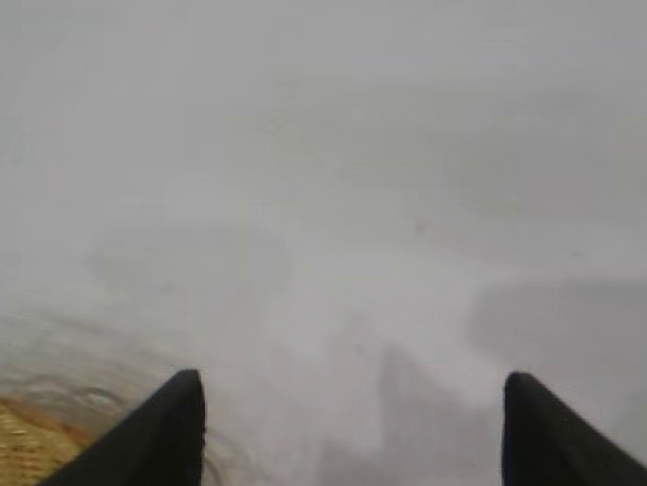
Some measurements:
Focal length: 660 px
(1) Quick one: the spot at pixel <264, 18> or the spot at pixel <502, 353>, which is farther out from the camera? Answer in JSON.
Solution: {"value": "spot at pixel <264, 18>"}
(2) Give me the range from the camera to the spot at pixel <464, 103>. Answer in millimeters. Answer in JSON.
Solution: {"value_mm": 262}
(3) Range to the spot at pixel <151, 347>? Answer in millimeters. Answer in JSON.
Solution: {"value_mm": 282}
